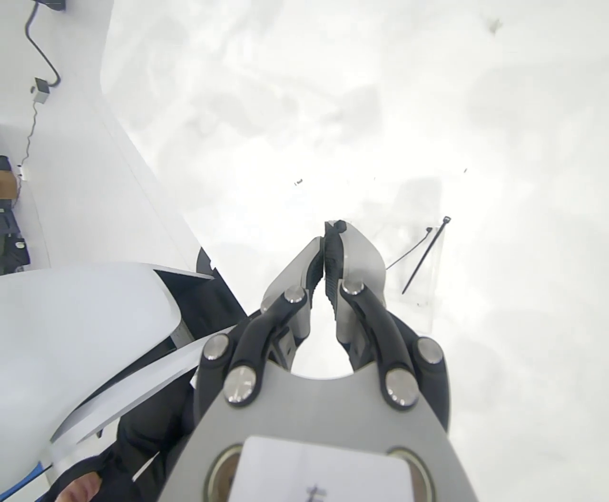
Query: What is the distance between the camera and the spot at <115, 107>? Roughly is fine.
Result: 39 cm.
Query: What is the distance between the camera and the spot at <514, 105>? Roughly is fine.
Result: 16 cm.
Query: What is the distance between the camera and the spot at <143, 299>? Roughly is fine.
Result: 33 cm.
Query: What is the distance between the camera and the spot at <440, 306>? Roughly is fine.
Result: 20 cm.
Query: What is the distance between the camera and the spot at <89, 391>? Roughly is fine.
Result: 24 cm.
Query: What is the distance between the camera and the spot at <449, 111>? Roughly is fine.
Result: 18 cm.
